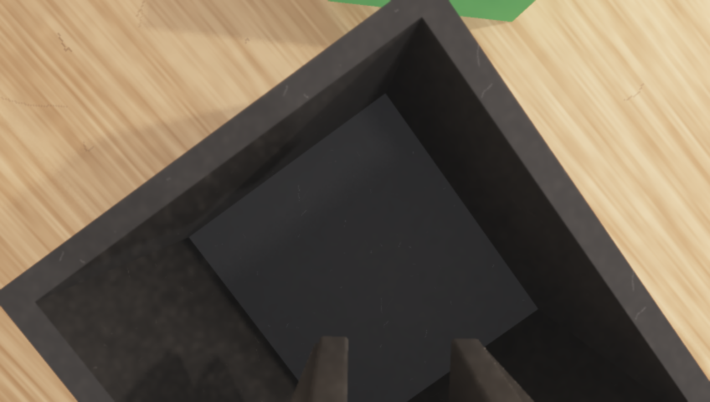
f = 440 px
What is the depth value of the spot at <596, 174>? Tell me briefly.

Around 7.0 inches.

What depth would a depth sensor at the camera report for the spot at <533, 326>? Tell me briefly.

It's about 6.7 inches away.

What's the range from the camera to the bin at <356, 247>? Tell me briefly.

Somewhere near 6.9 inches.

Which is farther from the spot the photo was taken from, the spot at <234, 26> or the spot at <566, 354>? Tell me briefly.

The spot at <234, 26>, by depth.

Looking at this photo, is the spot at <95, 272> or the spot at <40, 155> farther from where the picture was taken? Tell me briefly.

the spot at <40, 155>

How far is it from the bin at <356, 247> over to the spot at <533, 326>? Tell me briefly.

Close to 2.9 inches.

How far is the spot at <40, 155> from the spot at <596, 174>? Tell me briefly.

Best guess: 8.7 inches.

